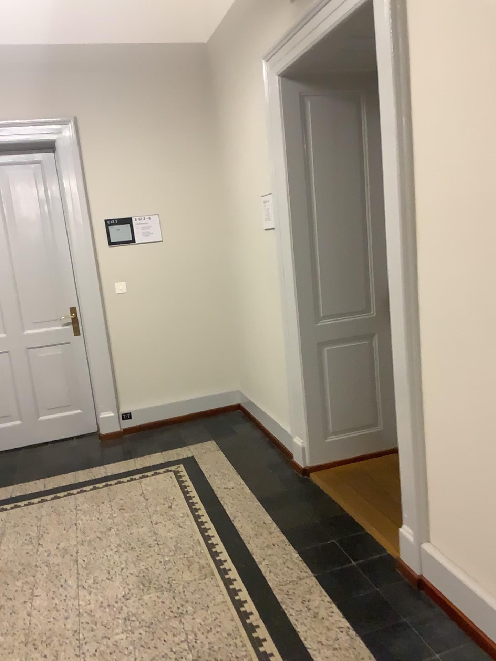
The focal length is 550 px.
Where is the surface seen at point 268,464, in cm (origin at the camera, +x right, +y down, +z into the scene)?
(14, 93, 362)

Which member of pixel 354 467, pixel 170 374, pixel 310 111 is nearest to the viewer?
pixel 310 111

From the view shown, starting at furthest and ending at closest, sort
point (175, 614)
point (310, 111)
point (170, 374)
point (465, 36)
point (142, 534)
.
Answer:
point (170, 374)
point (310, 111)
point (142, 534)
point (175, 614)
point (465, 36)

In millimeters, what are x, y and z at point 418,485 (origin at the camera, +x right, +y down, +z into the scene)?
(688, 651, 2203)

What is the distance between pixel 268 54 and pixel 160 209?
1.67 metres

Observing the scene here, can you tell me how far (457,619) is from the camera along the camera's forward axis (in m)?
2.02

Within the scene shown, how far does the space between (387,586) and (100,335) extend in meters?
2.88

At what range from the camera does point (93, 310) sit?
436 cm

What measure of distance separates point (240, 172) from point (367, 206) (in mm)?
1074

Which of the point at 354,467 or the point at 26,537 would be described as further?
the point at 354,467

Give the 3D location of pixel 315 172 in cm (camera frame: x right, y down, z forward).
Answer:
(39, -87, 316)

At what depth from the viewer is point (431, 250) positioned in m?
1.93

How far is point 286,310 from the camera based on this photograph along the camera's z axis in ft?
10.7

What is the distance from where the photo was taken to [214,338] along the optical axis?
4711mm

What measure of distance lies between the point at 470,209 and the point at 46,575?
244cm

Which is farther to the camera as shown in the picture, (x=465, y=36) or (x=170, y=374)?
(x=170, y=374)

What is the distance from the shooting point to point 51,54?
4023mm

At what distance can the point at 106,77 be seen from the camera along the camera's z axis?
4148mm

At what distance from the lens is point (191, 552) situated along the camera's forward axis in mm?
2678

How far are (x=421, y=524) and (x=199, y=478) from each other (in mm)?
1642

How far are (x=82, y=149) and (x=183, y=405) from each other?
2.18 meters

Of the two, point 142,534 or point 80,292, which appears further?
point 80,292

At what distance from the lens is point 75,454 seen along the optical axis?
418 cm
